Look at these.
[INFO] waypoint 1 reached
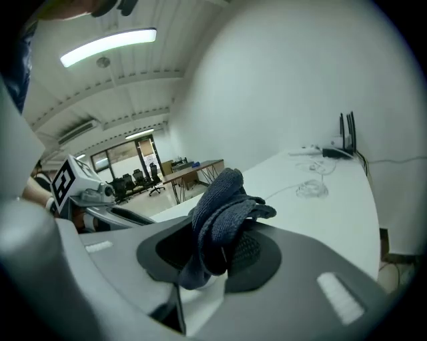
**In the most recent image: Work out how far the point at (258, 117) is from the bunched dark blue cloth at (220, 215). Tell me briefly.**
Roughly 1.064 metres.

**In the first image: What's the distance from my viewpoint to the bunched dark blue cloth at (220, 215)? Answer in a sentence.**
It's roughly 0.082 metres from the lens.

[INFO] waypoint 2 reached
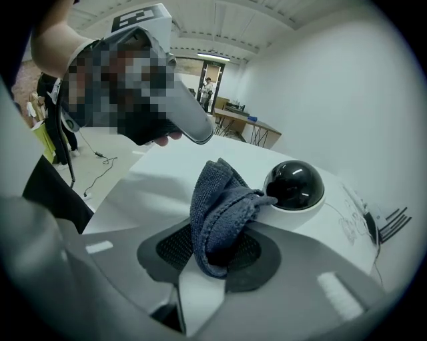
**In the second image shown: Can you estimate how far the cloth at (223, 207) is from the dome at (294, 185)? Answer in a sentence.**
The distance is about 0.067 metres.

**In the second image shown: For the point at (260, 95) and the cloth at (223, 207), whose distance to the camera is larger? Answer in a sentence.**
The point at (260, 95) is the more distant one.

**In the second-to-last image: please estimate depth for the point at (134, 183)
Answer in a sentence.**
It's about 3.570 metres away.

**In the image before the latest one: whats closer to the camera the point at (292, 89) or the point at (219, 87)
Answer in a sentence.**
That would be the point at (292, 89).

